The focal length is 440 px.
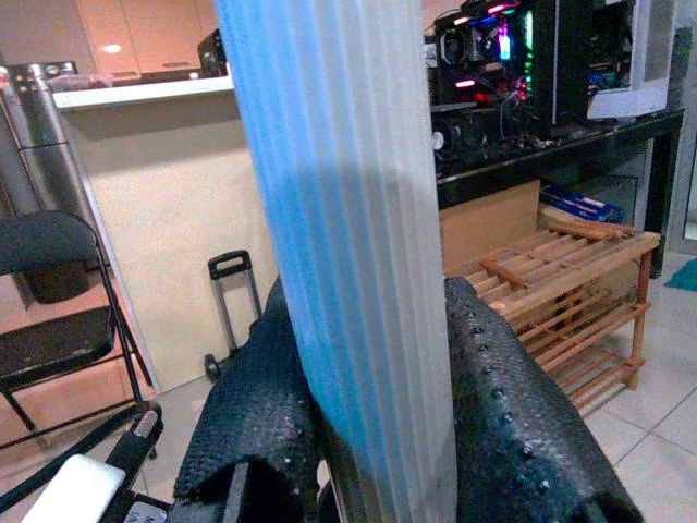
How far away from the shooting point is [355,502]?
0.071 m

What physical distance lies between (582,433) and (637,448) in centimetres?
127.9

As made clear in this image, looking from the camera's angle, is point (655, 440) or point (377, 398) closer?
point (377, 398)

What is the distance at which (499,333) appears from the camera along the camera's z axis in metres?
0.075

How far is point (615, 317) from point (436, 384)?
1.275m

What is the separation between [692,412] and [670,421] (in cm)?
7.0

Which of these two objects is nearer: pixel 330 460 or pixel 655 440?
pixel 330 460

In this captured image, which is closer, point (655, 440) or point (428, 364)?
point (428, 364)

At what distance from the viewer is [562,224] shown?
122.5 cm

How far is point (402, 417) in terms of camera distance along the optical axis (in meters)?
0.060

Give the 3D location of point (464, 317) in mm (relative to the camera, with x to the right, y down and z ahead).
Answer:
(20, 11, 75)

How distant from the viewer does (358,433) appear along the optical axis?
6.1 centimetres

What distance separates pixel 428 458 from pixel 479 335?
21mm

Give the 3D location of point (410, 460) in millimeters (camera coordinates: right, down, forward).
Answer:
(9, 30, 62)

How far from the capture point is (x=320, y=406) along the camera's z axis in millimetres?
63

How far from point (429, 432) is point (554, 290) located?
3.290ft

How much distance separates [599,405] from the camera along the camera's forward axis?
1.187m

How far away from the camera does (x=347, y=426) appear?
0.061 metres

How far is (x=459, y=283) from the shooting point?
4.16 inches

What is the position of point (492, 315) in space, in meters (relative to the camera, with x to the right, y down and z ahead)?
(0.029, 0.012, 0.089)
